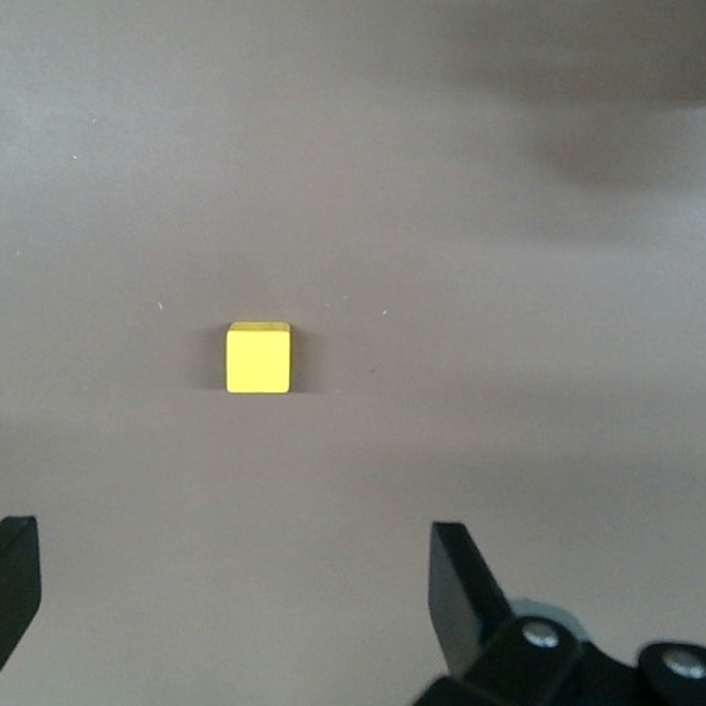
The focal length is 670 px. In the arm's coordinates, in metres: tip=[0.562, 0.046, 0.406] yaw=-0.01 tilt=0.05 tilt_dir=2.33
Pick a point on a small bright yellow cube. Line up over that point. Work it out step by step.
Small bright yellow cube: pixel (259, 345)
Spot straight below the gripper: (281, 332)
Offset right in the image ≈ -0.018 m
Offset up in the image ≈ -0.010 m
Image right, in the arm's axes = (cos(yaw), sin(yaw)) = (cos(-0.01), sin(-0.01)) = (1.000, -0.010)
Image up, in the arm's axes = (-sin(yaw), cos(yaw)) = (0.010, 1.000)
Move = offset right * image right + offset up * image up = -0.018 * (1.000, -0.010) + (-0.010) * (0.010, 1.000) = (-0.018, -0.010) m
Goal = tip + move = (0.562, 0.046) + (-0.018, -0.010) = (0.544, 0.036) m
Length of the move = sqrt((-0.018)^2 + (-0.010)^2) = 0.021 m
Lined up before moving (within 0.02 m)? 0.021 >= 0.02, so no
